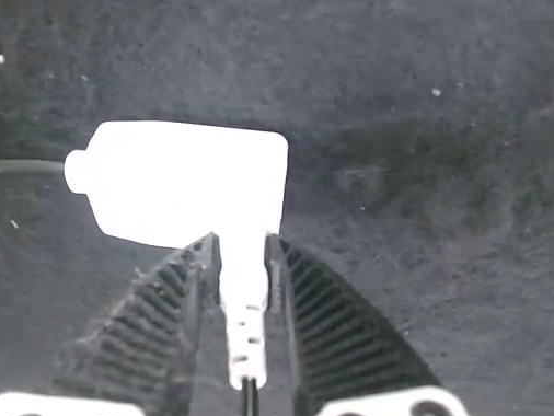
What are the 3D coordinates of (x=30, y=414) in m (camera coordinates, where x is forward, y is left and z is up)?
(0.076, 0.037, -0.031)

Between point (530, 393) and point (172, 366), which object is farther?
point (530, 393)

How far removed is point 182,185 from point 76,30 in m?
0.045

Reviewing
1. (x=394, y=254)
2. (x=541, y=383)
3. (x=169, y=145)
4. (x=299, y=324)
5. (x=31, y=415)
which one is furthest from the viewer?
(x=541, y=383)

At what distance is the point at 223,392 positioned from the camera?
0.216 m

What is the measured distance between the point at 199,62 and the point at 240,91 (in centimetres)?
1.1

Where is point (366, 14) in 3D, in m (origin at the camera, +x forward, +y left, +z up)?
(0.103, -0.019, 0.040)

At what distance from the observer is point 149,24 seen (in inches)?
4.24

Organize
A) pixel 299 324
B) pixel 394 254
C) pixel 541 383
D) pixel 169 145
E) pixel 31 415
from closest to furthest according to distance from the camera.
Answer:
pixel 31 415
pixel 299 324
pixel 169 145
pixel 394 254
pixel 541 383

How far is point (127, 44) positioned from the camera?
4.38 inches

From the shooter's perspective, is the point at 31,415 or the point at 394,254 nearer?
the point at 31,415

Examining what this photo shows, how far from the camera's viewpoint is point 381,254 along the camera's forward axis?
0.152 metres

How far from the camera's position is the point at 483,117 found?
0.118 metres

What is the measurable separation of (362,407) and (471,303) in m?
0.099

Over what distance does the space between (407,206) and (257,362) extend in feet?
0.191

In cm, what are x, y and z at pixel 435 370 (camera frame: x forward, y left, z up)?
(19.2, -6.0, -6.1)

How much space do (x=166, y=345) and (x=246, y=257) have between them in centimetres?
3.9

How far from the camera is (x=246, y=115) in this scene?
0.400 feet

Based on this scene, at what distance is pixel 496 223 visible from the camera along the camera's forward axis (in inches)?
5.52

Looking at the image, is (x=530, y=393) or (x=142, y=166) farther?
(x=530, y=393)

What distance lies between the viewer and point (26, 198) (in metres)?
0.148

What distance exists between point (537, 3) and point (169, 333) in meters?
0.098

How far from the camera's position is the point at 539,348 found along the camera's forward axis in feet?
0.583
